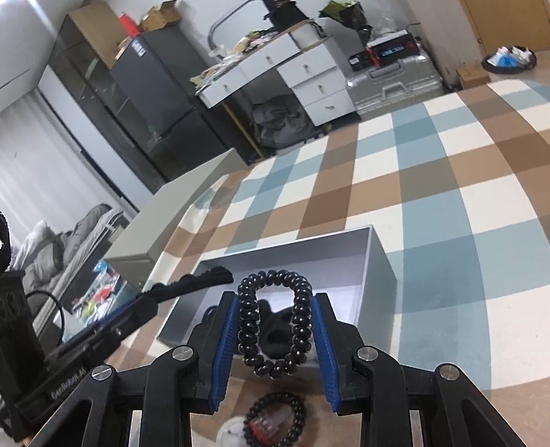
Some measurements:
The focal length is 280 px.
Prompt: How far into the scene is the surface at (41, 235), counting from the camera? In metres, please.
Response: 1.606

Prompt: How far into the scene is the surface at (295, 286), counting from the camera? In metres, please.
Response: 0.139

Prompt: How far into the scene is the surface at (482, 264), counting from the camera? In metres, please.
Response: 0.162

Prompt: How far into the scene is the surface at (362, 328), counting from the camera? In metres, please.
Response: 0.131

